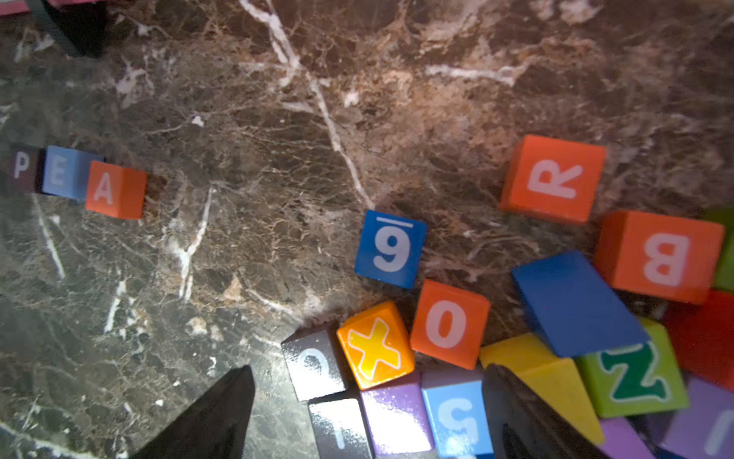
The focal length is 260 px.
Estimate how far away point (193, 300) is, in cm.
16.7
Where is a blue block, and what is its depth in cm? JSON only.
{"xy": [577, 316], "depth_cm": 9.9}
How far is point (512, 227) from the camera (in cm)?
12.3
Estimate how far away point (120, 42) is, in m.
0.178
